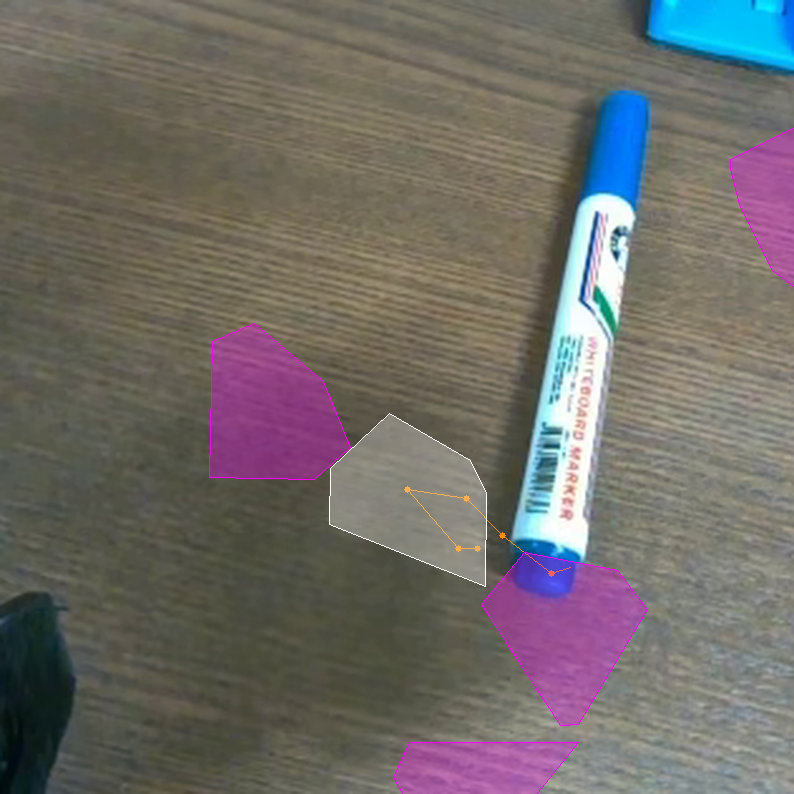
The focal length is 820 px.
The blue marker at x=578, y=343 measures 1.4 centimetres across.
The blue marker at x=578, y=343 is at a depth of 19.1 centimetres.
